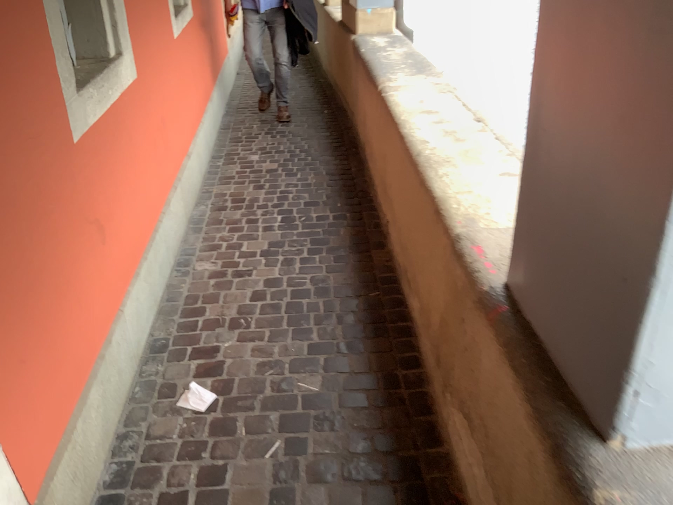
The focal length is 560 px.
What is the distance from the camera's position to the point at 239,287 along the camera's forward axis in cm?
259

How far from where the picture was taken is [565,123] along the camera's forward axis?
3.14ft

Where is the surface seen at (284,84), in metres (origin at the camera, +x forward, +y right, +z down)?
(4.87, -0.40, -1.46)

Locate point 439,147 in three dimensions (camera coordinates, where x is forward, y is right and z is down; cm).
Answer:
(218, 42, -41)

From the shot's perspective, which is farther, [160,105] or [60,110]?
[160,105]

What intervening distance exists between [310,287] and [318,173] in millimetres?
1398

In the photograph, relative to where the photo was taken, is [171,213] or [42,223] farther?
[171,213]

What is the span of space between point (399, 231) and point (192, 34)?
2342 millimetres

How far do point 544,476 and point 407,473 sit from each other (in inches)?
28.8

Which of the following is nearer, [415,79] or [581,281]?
[581,281]

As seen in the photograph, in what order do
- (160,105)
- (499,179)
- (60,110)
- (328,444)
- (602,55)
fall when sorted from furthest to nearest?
(160,105) → (499,179) → (328,444) → (60,110) → (602,55)

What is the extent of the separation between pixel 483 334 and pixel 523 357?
0.16 metres

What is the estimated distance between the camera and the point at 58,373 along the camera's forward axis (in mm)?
1475

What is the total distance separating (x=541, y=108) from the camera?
41.8 inches

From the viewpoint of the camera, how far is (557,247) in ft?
3.38

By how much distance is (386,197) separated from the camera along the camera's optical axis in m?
2.78

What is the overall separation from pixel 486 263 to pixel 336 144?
2980 mm

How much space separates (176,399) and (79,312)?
50cm

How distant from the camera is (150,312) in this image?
2.32m

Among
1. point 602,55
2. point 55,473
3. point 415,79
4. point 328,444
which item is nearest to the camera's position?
point 602,55

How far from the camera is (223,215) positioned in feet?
10.7

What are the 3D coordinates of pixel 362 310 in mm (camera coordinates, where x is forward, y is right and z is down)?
(2379, 136, 243)

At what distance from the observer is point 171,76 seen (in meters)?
3.09
